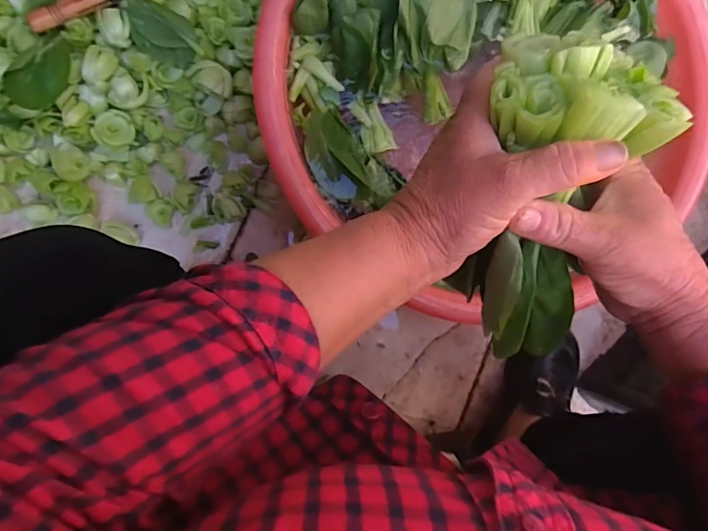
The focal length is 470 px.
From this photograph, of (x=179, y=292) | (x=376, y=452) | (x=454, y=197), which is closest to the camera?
(x=179, y=292)

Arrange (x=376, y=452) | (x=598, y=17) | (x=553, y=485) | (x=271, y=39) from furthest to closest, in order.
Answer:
1. (x=598, y=17)
2. (x=271, y=39)
3. (x=553, y=485)
4. (x=376, y=452)

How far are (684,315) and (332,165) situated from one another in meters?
0.367

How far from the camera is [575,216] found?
9.86 inches

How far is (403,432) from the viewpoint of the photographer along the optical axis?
290 mm

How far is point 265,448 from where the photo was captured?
0.283 m

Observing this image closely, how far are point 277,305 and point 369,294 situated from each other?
4.9 cm

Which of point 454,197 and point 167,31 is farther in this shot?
point 167,31

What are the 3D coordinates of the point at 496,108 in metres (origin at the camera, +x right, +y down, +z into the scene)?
(0.074, -0.081, 0.241)

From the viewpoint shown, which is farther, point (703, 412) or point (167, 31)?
point (167, 31)

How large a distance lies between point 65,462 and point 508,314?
8.60 inches

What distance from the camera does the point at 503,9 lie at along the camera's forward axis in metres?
0.567

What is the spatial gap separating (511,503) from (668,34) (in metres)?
0.629

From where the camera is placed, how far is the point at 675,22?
1.815 feet

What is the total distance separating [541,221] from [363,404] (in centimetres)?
15.7

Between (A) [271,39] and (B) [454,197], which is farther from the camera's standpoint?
(A) [271,39]

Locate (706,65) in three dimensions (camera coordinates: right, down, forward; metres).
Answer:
(0.416, -0.236, 0.541)

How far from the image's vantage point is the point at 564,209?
0.250 m

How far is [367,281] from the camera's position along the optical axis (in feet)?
0.777

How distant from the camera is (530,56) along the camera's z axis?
0.248 m

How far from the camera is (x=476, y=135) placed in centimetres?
24.8

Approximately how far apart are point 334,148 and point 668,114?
34.2 cm

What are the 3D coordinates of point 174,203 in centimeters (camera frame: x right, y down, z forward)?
(-23.4, -8.2, 62.1)
